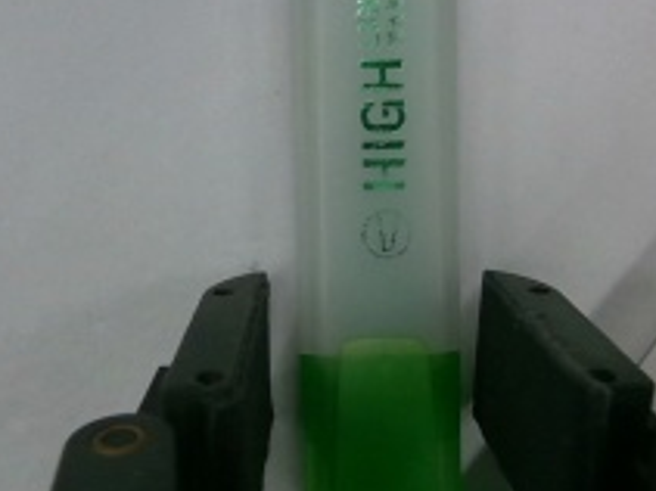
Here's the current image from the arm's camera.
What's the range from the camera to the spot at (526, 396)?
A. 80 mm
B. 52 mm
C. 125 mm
A
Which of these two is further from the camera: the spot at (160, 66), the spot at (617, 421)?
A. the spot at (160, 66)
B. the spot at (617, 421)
A
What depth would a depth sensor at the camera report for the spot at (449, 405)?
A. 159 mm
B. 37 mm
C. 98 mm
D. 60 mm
C
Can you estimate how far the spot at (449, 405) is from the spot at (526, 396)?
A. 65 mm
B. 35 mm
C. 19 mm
C
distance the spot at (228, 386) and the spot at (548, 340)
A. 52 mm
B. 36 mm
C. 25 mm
B
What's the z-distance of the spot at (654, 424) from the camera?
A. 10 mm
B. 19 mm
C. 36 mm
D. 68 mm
D
